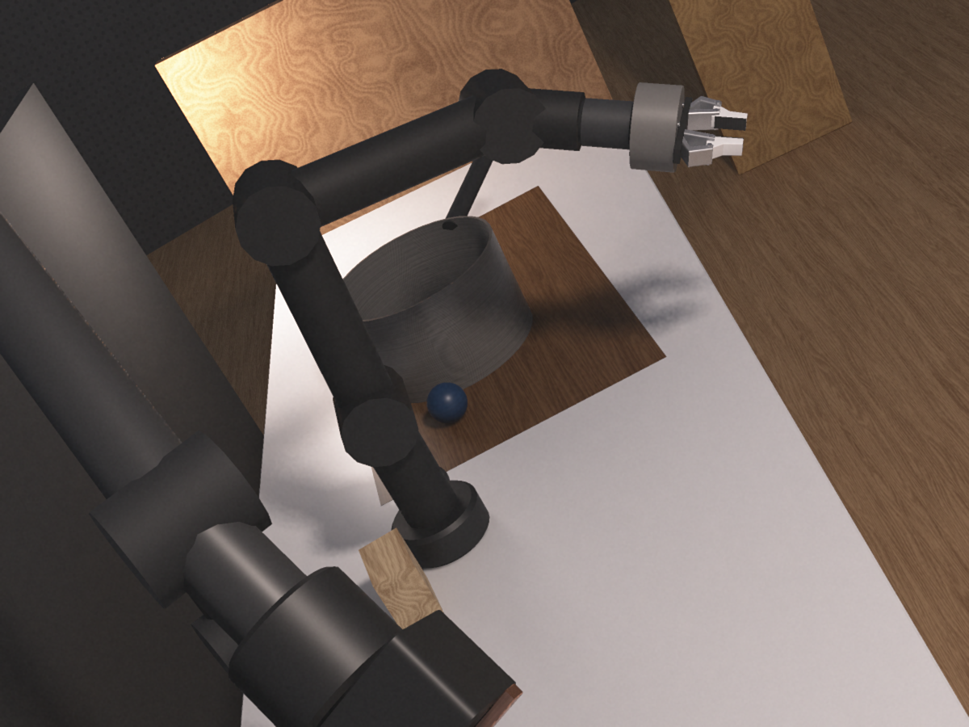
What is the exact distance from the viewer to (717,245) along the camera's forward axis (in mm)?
2916

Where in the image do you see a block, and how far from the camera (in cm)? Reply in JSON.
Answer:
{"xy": [399, 579], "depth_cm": 117.0}

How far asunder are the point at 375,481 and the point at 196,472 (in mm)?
776

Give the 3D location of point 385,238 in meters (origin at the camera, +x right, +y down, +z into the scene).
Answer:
(-0.139, -0.176, 1.960)

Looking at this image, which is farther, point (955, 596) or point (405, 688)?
point (955, 596)

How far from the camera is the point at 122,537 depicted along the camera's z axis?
0.640 meters

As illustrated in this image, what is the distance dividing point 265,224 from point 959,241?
1.771m

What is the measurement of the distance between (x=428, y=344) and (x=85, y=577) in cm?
43.1

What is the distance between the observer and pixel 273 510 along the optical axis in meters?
1.473

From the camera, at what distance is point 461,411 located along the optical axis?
1.438 meters

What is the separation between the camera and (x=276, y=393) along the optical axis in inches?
67.06

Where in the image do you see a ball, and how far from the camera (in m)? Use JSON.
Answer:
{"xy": [446, 402], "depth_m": 1.429}

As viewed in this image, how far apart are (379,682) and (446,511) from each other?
0.640 metres

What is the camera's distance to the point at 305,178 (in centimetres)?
111.6

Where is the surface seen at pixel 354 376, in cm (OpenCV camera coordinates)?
(-11.0, 1.1, 117.3)

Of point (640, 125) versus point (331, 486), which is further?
point (331, 486)

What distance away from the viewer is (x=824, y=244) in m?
2.728

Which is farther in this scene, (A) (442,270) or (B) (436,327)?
(A) (442,270)

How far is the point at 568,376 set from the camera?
1429 millimetres
